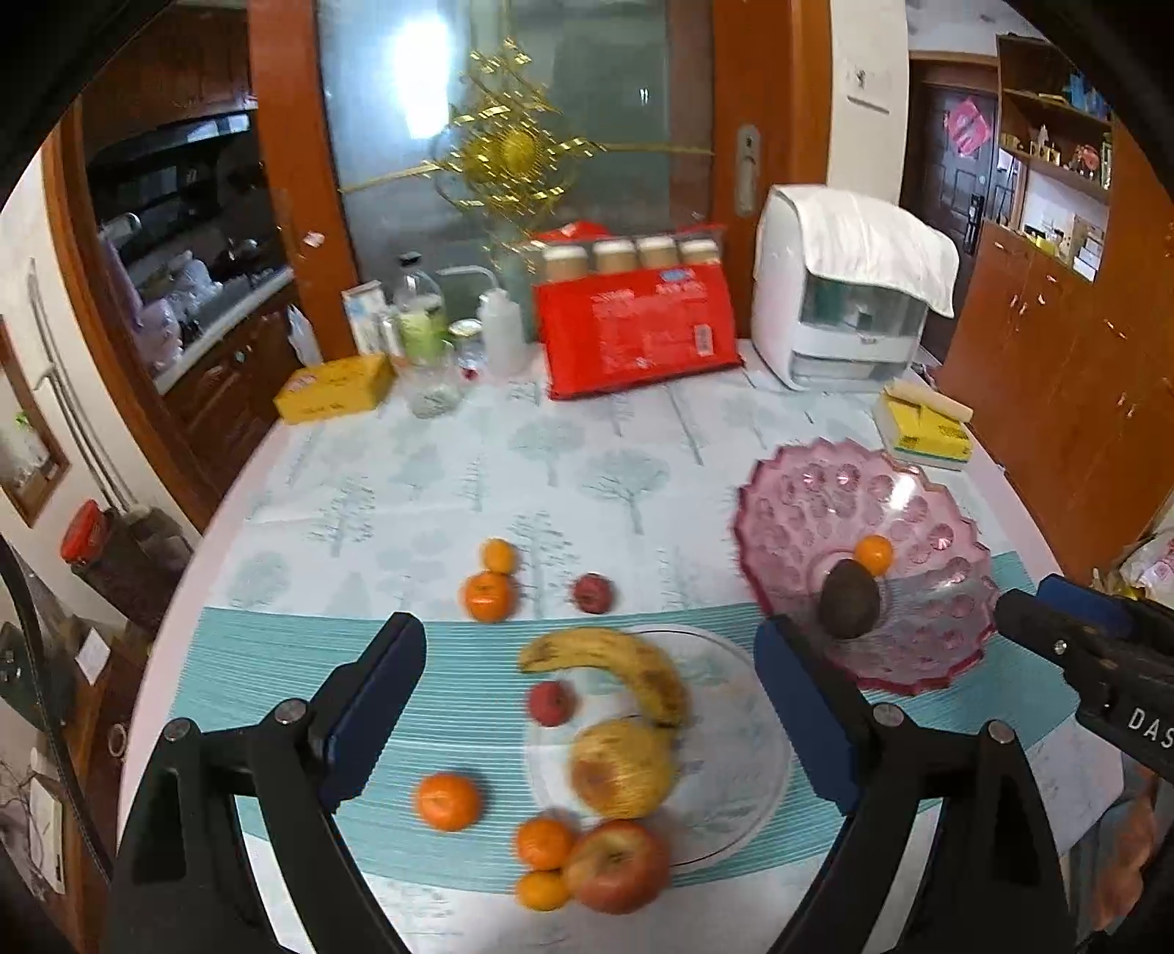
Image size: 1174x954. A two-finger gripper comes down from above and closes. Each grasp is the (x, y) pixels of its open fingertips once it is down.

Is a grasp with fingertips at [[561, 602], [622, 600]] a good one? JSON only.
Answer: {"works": true}

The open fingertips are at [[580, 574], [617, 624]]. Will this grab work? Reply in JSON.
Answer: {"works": true}

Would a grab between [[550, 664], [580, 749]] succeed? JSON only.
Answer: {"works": false, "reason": "blocked"}

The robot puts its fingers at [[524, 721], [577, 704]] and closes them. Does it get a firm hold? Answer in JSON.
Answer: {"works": true}

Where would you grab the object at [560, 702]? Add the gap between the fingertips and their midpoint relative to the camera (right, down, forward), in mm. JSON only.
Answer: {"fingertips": [[517, 721], [583, 699]], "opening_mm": 52, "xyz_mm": [-26, 160, 313]}

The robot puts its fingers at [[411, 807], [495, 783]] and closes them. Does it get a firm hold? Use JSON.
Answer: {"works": true}

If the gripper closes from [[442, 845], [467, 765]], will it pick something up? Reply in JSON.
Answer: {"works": true}

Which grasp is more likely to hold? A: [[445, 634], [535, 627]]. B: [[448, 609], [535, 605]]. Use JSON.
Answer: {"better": "B", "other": "slips"}

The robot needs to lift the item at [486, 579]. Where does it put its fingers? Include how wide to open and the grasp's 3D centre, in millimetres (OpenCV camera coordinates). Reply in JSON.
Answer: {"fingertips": [[457, 619], [525, 592]], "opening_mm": 64, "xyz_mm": [-80, 94, 377]}

